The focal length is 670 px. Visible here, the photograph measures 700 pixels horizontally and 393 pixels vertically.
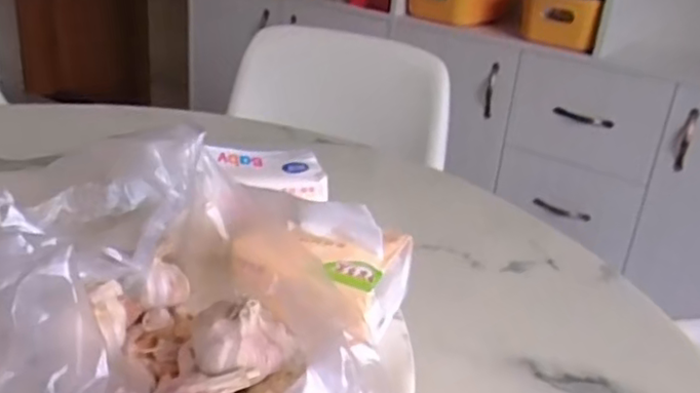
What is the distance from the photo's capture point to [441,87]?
50.75 inches

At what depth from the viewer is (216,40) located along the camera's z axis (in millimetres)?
2205

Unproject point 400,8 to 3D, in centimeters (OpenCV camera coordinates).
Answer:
(13.7, -50.7, 180.2)

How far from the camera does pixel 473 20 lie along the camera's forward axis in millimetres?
1688

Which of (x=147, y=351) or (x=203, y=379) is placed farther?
(x=147, y=351)

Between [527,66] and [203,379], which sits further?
[527,66]

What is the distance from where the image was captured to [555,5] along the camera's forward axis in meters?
1.576

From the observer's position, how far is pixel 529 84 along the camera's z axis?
165.0 centimetres

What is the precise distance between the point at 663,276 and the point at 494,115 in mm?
568

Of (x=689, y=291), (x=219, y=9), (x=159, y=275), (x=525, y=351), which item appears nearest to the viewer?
(x=159, y=275)

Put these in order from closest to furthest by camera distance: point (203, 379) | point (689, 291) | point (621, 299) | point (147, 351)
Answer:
point (203, 379) → point (147, 351) → point (621, 299) → point (689, 291)

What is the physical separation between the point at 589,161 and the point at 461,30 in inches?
18.11

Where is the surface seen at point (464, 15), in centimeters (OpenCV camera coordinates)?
(28.9, -45.6, 168.1)

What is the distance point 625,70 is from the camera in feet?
4.966

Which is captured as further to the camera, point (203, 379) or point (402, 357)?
point (402, 357)

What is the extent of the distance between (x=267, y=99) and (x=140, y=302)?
3.061 ft

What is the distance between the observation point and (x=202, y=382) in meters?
0.407

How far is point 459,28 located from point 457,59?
0.080m

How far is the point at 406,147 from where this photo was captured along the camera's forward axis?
134.0 cm

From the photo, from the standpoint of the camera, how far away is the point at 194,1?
2191mm

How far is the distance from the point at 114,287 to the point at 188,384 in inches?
3.30

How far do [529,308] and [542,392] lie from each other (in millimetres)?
142

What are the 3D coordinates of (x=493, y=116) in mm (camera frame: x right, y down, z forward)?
(370, -207, 1725)
